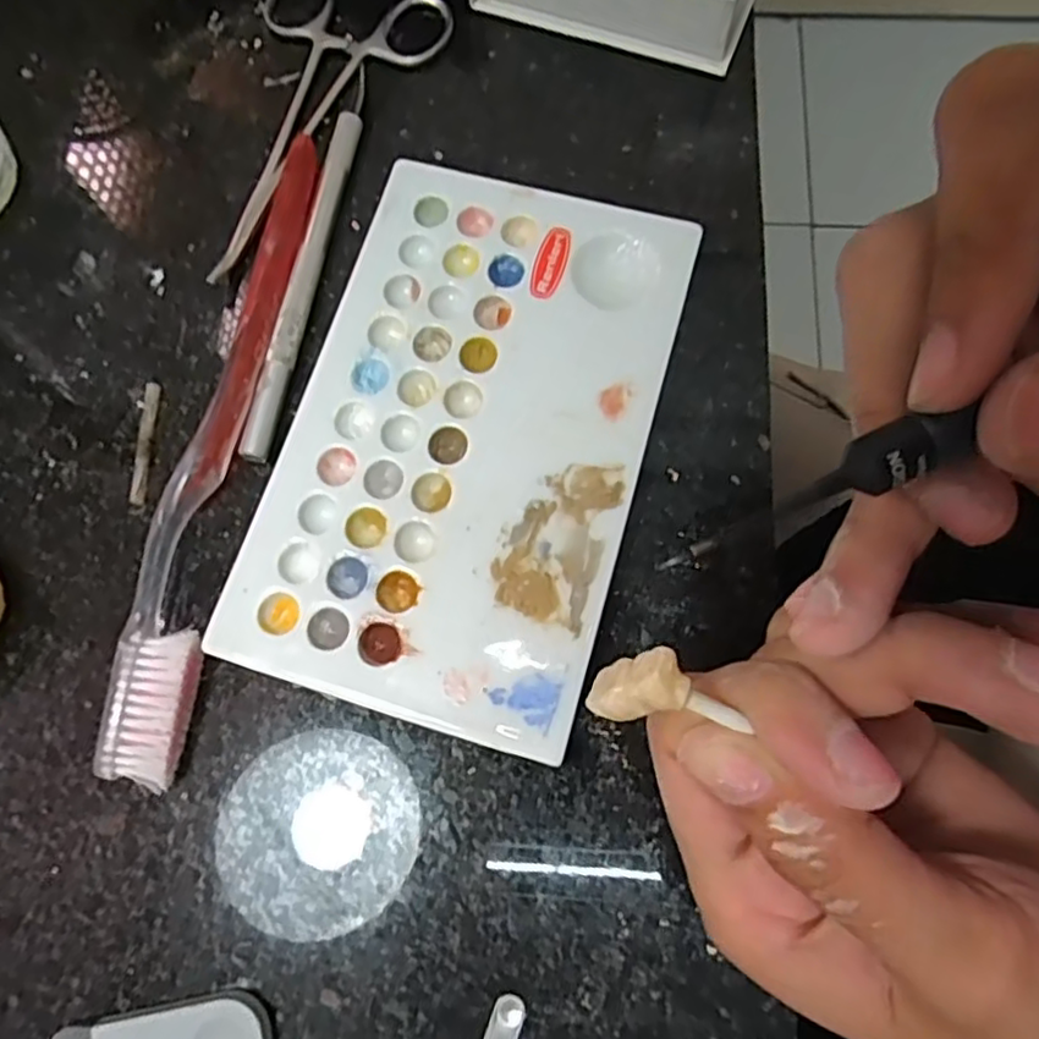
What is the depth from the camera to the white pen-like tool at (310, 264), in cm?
22.9
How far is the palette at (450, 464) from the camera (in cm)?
20.8
